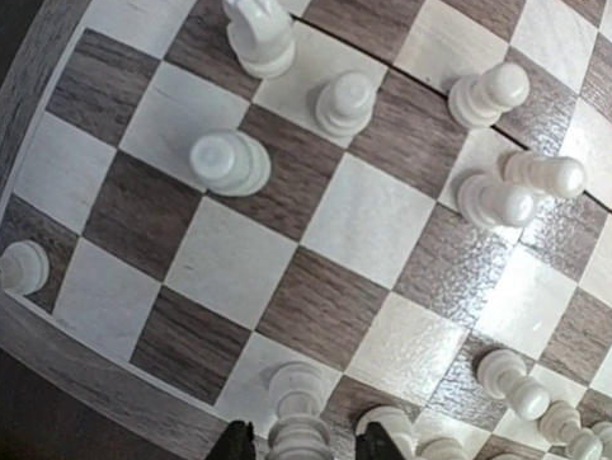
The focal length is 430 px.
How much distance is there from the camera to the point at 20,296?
122 mm

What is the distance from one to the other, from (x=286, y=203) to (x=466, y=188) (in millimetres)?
52

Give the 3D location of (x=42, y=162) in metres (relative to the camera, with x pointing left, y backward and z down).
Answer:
(0.084, -0.118, -0.021)

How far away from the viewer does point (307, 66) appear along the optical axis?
0.117 m

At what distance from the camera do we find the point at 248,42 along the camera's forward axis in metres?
0.091

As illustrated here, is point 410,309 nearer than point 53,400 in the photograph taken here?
Yes

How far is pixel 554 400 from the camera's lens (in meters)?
0.130

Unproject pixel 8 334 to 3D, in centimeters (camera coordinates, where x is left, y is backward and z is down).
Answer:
(10.5, -12.3, 3.8)

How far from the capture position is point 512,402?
0.106m

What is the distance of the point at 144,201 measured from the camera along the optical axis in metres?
0.120

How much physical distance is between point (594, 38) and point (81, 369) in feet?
0.695

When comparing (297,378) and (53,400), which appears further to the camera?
(53,400)

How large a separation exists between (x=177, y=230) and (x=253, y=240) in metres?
0.023

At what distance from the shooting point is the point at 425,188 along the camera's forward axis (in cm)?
12.2

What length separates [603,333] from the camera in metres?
0.128

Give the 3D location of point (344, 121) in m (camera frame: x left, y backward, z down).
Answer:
(-0.010, -0.106, -0.027)

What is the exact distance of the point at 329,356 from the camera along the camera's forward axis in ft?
0.413

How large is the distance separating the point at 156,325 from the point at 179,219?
34mm

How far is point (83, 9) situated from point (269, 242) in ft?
0.319

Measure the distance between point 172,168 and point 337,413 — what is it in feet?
0.298

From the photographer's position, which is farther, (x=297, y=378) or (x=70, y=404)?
(x=70, y=404)
